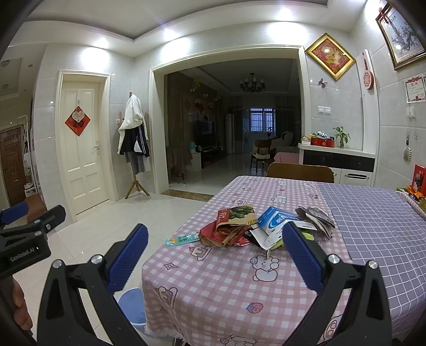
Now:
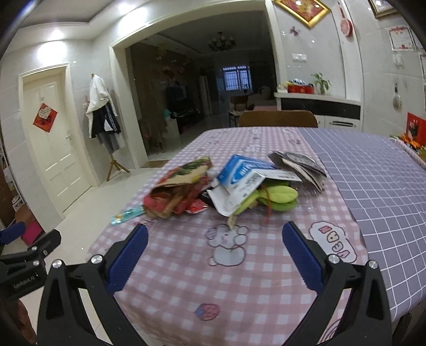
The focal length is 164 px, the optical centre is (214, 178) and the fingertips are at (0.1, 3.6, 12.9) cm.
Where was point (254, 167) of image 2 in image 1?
[287, 218]
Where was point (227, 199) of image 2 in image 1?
[266, 238]
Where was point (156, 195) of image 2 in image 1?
[220, 230]
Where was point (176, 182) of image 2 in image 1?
[237, 223]
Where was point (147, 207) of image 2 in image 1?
[204, 237]
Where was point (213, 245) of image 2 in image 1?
[255, 268]
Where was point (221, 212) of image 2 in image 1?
[262, 247]
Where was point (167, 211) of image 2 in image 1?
[225, 243]
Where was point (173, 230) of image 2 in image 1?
[224, 256]
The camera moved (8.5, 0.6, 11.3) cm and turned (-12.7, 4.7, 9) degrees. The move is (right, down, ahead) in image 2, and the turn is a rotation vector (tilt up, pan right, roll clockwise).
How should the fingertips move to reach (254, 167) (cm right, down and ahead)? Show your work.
In image 1: (287, 218)
Lens distortion: too large to triangulate
Depth by eye ≈ 28.4 cm
Right of the camera ≈ 7.1 cm
Down from the camera ≈ -2.0 cm
Offset = (right, down, depth) - fingertips = (7.1, -2.0, 28.4) - (0.1, 3.6, 12.9) = (7.0, -5.6, 15.5) cm
Between the fingers? no
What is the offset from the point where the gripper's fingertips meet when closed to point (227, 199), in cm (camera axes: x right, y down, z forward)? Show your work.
In image 1: (266, 238)
Lens distortion: too large to triangulate
Depth by eye ≈ 28.0 cm
Right of the camera = (x - centre x) * depth / focal length = (227 - 214) * 28.0 / 164 = 2.2 cm
Down from the camera = (y - centre y) * depth / focal length = (199 - 178) * 28.0 / 164 = 3.6 cm
Offset = (right, down, depth) - fingertips = (2.2, 3.6, 28.0) - (0.1, 3.6, 12.9) = (2.1, 0.0, 15.1) cm
Between the fingers? no
